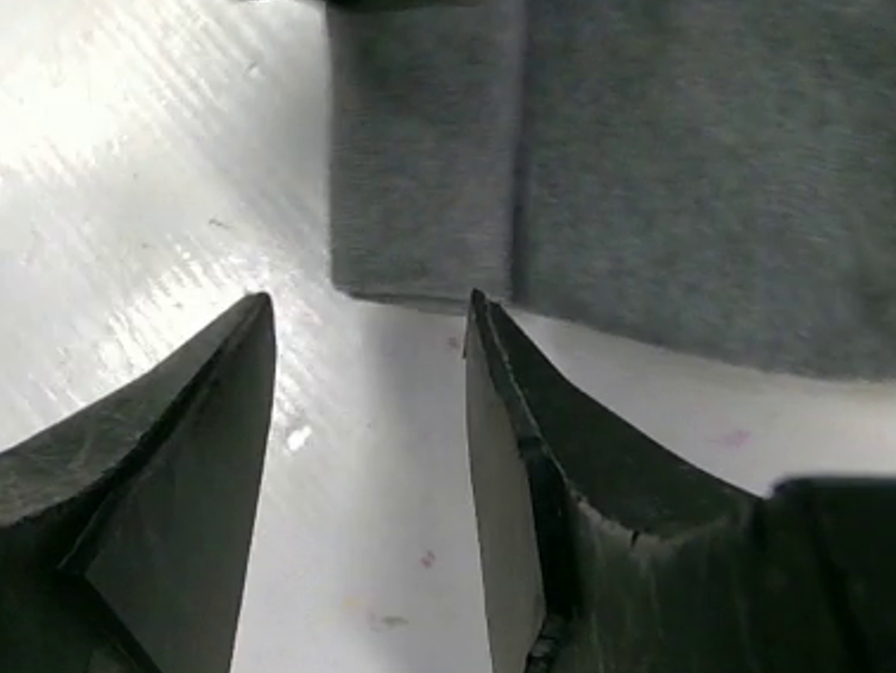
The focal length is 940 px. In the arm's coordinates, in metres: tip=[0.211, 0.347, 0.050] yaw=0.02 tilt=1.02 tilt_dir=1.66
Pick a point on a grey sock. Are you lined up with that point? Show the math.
Grey sock: pixel (778, 141)
Spot straight below the gripper: (399, 325)
Offset right in the image ~ 0.076 m
Offset up in the image ~ 0.036 m
Image right, in the arm's axes = (cos(yaw), sin(yaw)) = (cos(0.02), sin(0.02)) = (1.000, 0.020)
Image up, in the arm's axes = (-sin(yaw), cos(yaw)) = (-0.020, 1.000)
Move = offset right * image right + offset up * image up = 0.076 * (1.000, 0.020) + 0.036 * (-0.020, 1.000) = (0.075, 0.038) m
New position = tip + move = (0.211, 0.347) + (0.075, 0.038) = (0.286, 0.385) m
Distance to move = sqrt(0.075**2 + 0.038**2) = 0.084 m
Lined up (within 0.02 m)? 0.084 >= 0.02, so no
